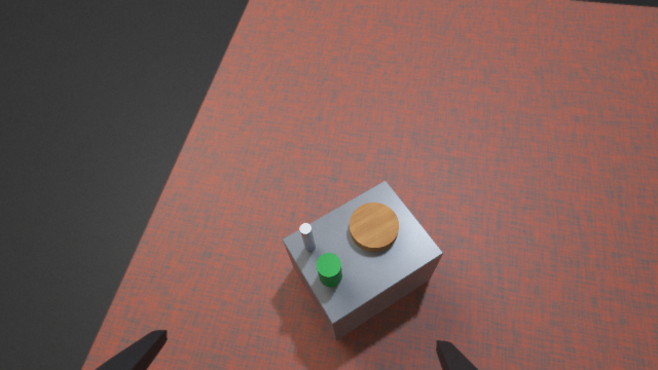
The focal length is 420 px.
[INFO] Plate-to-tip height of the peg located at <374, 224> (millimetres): 8
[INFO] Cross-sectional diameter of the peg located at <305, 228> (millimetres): 7
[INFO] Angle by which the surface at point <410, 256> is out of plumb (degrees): 90
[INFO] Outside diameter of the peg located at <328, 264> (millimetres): 15
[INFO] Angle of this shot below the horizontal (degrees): 61
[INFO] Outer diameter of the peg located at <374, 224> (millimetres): 33
